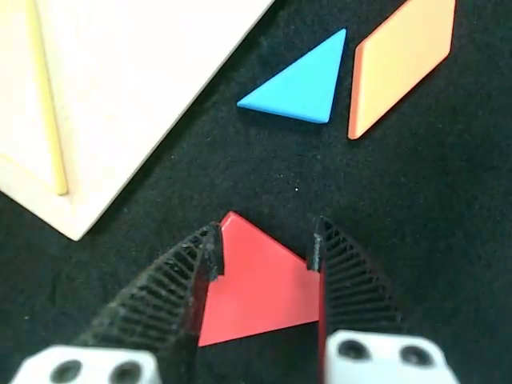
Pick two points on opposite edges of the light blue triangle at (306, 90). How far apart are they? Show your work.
Real span ≈ 2.4 cm
Endpoints: (289, 65), (328, 120)
Span in pixels = sqrt((328 - 289)^2 + (120 - 65)^2) = 67 px
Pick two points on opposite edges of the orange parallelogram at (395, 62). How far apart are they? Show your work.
Real span ≈ 2.6 cm
Endpoints: (370, 34), (415, 84)
Span in pixels = sqrt((415 - 370)^2 + (84 - 34)^2) = 67 px
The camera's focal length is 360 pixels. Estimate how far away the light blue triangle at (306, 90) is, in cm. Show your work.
Depth = focal length * real span / span in pixels = 360 * 2.4 / 67 = 12.9 cm
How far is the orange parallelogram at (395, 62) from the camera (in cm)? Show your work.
Depth = focal length * real span / span in pixels = 360 * 2.6 / 67 = 14.0 cm
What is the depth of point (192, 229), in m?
0.141
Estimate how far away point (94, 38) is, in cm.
12.7
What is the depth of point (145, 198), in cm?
13.7
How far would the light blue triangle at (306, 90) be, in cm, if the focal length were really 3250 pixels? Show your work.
Depth = focal length * real span / span in pixels = 3250 * 2.4 / 67 = 116.4 cm
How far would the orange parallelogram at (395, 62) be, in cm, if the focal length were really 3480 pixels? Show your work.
Depth = focal length * real span / span in pixels = 3480 * 2.6 / 67 = 135.0 cm
